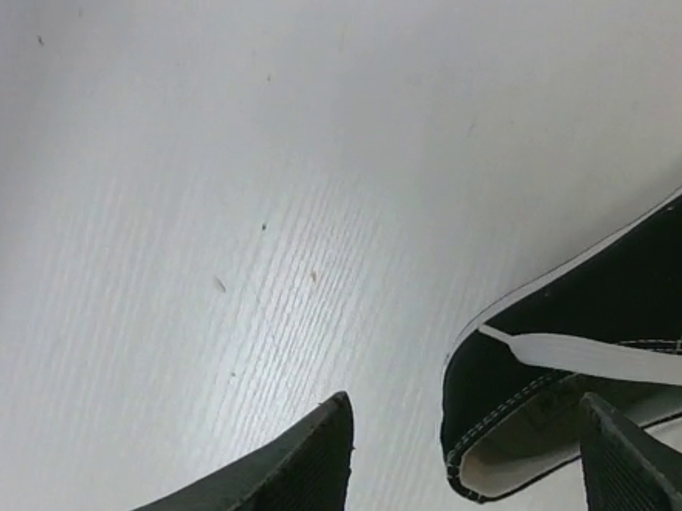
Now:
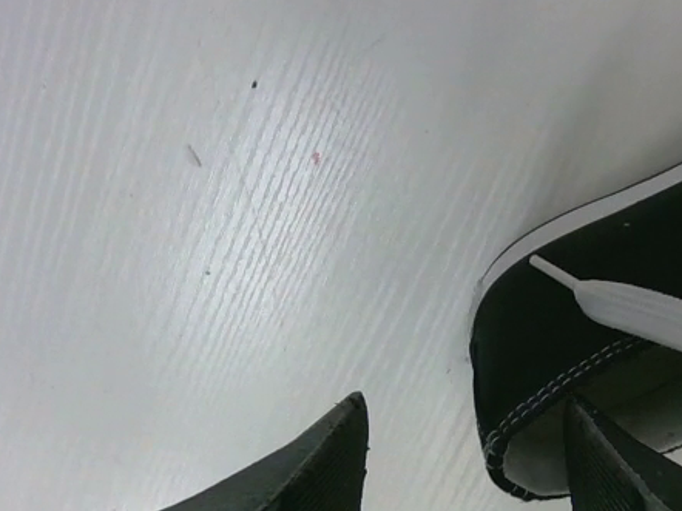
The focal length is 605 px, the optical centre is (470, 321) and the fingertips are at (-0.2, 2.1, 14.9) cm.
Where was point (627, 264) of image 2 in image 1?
[546, 321]
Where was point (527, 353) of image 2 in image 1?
[476, 399]
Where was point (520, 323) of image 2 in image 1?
[471, 379]
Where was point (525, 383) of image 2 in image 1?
[475, 415]
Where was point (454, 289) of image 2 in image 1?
[431, 368]
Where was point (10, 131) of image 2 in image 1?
[81, 282]
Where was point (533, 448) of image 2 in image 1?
[487, 467]
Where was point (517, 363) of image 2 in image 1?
[469, 407]
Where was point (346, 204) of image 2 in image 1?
[339, 309]
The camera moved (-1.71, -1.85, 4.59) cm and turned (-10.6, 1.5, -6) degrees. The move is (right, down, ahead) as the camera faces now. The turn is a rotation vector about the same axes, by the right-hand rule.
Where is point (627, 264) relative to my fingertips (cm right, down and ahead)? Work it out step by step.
Match in image 1: (546, 321)
Lens distortion: small
Without the rotation = (546, 321) rotated by (10.6, -1.5, 6) degrees = (537, 215)
Parallax in x = 537 - 627 = -90 px
Pixels from centre = 537 - 470 = 67 px
Depth = (focal length * move right - pixels from centre * move ahead) / parallax = (605 * (-1.71) - 67 * 4.59) / (-90) = (-1034.55 - 307.53) / (-90) = -1342.08 / (-90) = 14.9 cm
Right of the camera = (x - centre x) * depth / focal length = (627 - 470) * 14.9 / 605 = 3.9 cm
Down from the camera = (y - centre y) * depth / focal length = (264 - 321) * 14.9 / 605 = -1.4 cm
From the fingertips = (right, down, depth) - fingertips = (3.9, -1.4, 14.9) - (-0.2, 2.1, 14.9) = (4.1, -3.5, 0.0) cm
Between the fingers? no
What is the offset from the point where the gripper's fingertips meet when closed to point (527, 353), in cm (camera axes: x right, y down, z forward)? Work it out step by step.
Match in image 1: (476, 399)
Lens distortion: small
Without the rotation = (476, 399) rotated by (10.6, -1.5, 6) degrees = (458, 286)
Parallax in x = 458 - 527 = -69 px
Pixels from centre = 458 - 470 = -12 px
Depth = (focal length * move right - pixels from centre * move ahead) / parallax = (605 * (-1.71) - (-12) * 4.59) / (-69) = (-1034.55 - (-55.08)) / (-69) = -979.47 / (-69) = 14.2 cm
Right of the camera = (x - centre x) * depth / focal length = (527 - 470) * 14.2 / 605 = 1.3 cm
Down from the camera = (y - centre y) * depth / focal length = (353 - 321) * 14.2 / 605 = 0.8 cm
From the fingertips = (right, down, depth) - fingertips = (1.3, 0.8, 14.2) - (-0.2, 2.1, 14.9) = (1.5, -1.3, -0.7) cm
Between the fingers? maybe
